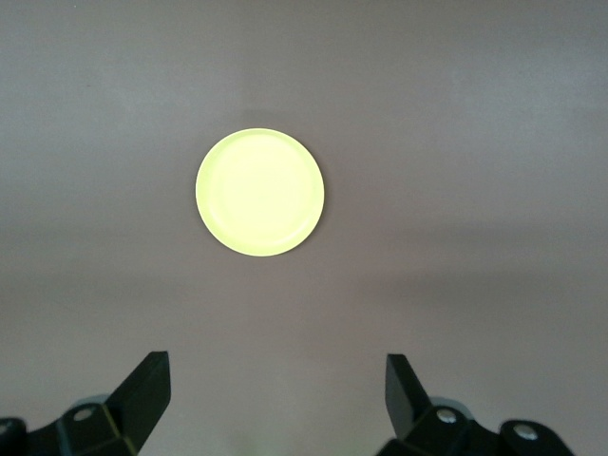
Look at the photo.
Q1. The yellow plate at (260, 194) is how far from the camera?
A1. about 54.1 cm

Q2. Give me the width of the yellow plate at (260, 194), please.
A2. about 18.4 cm

